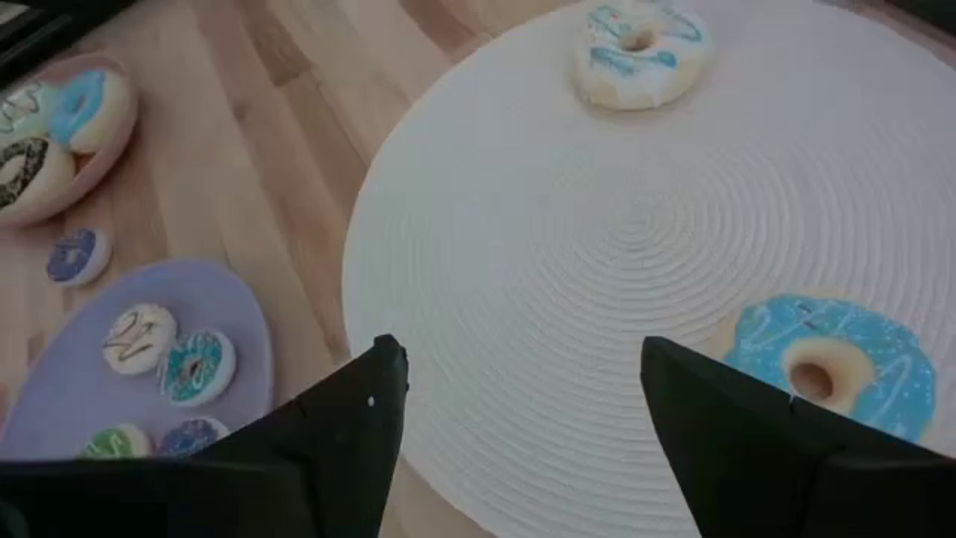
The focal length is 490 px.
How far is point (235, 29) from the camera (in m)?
0.478
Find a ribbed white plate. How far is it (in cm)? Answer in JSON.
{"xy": [569, 229], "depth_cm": 28.6}
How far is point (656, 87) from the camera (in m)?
0.283
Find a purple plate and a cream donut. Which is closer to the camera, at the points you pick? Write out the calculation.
Purple plate: pixel (81, 398), depth ≈ 32.5 cm
Cream donut: pixel (643, 51), depth ≈ 28.8 cm
Comparison: 28.8 < 32.5
Closer to the camera: cream donut
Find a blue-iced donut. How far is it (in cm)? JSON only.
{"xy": [801, 331], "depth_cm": 20.4}
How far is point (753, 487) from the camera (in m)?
0.070
